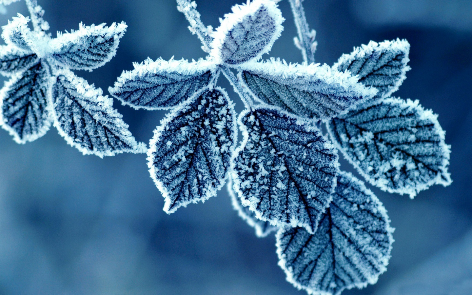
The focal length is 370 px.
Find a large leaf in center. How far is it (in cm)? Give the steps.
Pixel: (285, 168)
Endpoints: (257, 108), (312, 231)
Size in the image = √((312 − 257)² + (231 − 108)²) = 135 px
Physical size ≈ 4.3 cm
Depth = focal length × physical size ÷ size in the image = 370 × 4.3 ÷ 135 = 11.8 cm
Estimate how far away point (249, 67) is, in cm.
11.7
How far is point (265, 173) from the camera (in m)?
0.12
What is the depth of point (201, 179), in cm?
11.4
